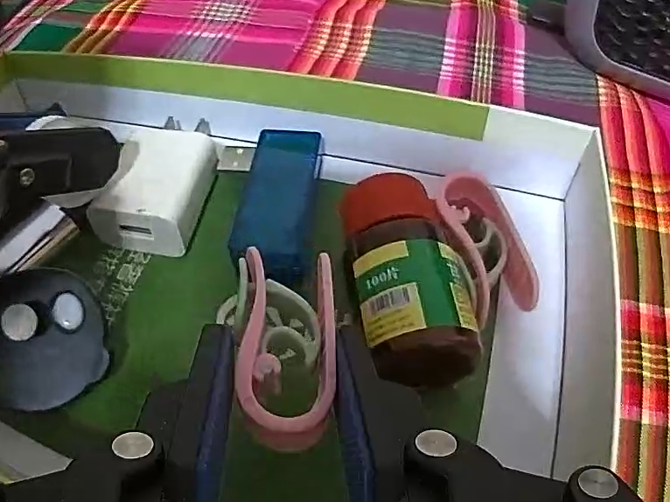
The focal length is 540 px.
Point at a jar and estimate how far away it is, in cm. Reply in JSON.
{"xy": [408, 284], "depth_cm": 12.2}
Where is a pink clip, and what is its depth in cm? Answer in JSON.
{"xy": [287, 435], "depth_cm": 10.0}
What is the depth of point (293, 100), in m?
0.181
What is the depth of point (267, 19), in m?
0.266
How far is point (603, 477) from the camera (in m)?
0.062
